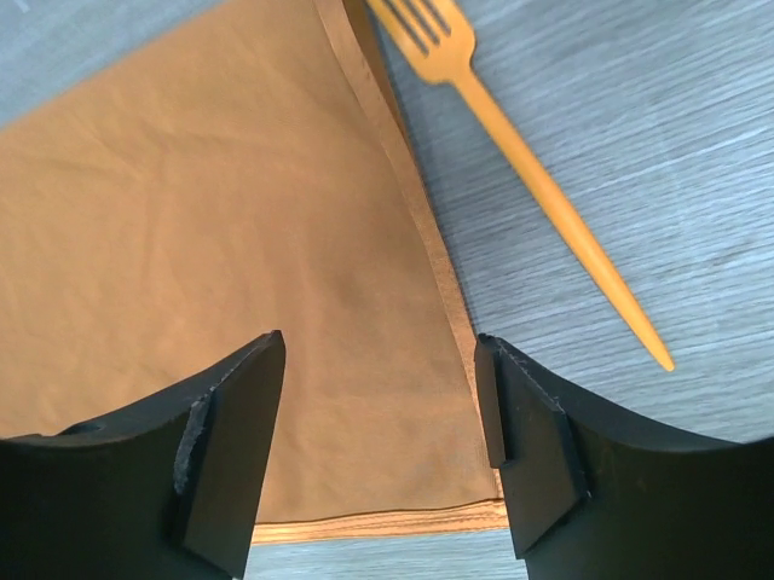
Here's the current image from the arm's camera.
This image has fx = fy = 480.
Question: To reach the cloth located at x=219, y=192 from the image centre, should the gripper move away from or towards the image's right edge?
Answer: Away from

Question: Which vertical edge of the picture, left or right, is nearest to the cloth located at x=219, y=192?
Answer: Left

